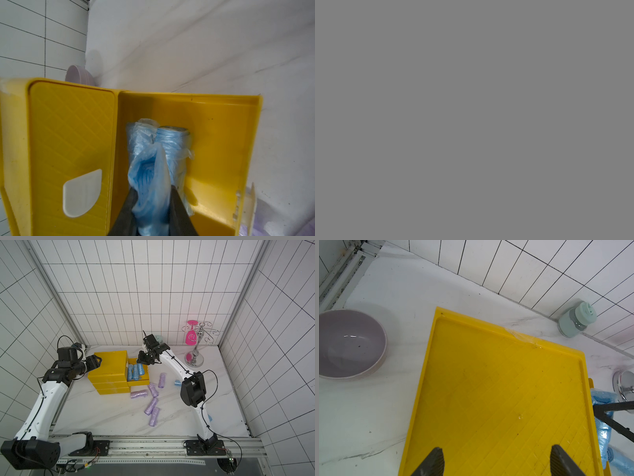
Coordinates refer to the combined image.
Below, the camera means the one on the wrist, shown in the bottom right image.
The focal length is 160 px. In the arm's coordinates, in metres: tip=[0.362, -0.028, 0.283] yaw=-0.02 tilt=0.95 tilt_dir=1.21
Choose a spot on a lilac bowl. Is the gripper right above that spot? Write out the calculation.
Lilac bowl: at (339, 344)
Going straight down, the gripper lands at: (468, 446)
Gap right in the image: about -0.188 m
Gap up in the image: about 0.150 m
Image right, in the arm's axes = (cos(yaw), sin(yaw)) = (cos(-0.02), sin(-0.02)) = (1.000, -0.020)
Image up, in the arm's axes = (-sin(yaw), cos(yaw)) = (0.020, 1.000)
Move = gap right * image right + gap up * image up = -0.188 * (1.000, -0.020) + 0.150 * (0.020, 1.000) = (-0.185, 0.154) m
New position = tip + move = (0.362, -0.028) + (-0.185, 0.154) = (0.177, 0.126) m
Length of the move = sqrt((-0.185)^2 + 0.154^2) = 0.241 m
Lined up (within 0.02 m)? 0.241 >= 0.02, so no
